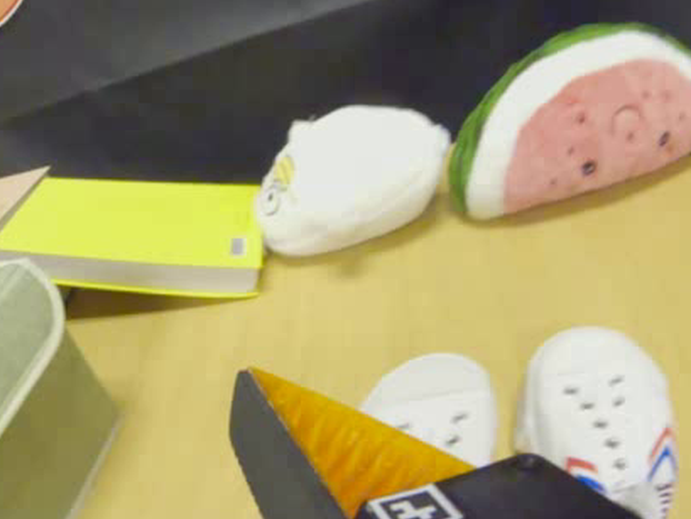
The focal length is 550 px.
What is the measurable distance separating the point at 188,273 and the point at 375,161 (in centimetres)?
19.3

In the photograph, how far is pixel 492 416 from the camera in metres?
0.302

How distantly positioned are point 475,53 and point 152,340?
572 mm

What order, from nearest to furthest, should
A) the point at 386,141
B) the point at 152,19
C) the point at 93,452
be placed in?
1. the point at 93,452
2. the point at 386,141
3. the point at 152,19

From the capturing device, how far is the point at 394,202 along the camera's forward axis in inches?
18.53

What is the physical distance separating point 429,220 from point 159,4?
468 millimetres

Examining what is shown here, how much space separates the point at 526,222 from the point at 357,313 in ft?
0.578

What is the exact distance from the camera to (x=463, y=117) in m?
0.736

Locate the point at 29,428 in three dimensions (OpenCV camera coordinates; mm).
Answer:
(-163, 119, 259)

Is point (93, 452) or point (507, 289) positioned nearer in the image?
point (93, 452)

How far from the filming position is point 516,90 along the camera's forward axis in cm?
43.2

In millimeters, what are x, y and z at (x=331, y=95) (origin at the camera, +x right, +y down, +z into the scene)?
(-10, -245, 702)

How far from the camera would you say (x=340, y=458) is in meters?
0.117

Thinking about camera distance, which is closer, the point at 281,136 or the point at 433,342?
the point at 433,342

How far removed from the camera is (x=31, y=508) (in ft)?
0.814

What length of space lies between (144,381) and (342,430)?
308 millimetres

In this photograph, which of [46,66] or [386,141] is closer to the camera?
[386,141]

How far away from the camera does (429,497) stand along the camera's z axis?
9.5 centimetres

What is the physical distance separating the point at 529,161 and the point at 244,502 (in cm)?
35.9

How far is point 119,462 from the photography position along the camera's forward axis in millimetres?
320

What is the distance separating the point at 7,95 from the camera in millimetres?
655

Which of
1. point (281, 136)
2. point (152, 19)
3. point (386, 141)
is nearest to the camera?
point (386, 141)

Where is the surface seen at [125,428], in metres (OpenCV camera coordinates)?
(-0.140, 0.142, 0.349)
